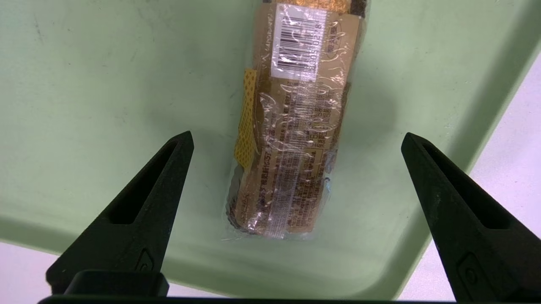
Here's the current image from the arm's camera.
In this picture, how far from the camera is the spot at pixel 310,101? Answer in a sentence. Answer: The spot at pixel 310,101 is at a depth of 0.107 m.
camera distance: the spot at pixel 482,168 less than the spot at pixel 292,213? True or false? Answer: False
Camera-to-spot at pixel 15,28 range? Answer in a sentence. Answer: Measured from the camera, the spot at pixel 15,28 is 0.133 m away.
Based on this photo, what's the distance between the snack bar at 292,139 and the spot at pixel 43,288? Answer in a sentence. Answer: The segment joining the snack bar at 292,139 and the spot at pixel 43,288 has a length of 0.211 m.
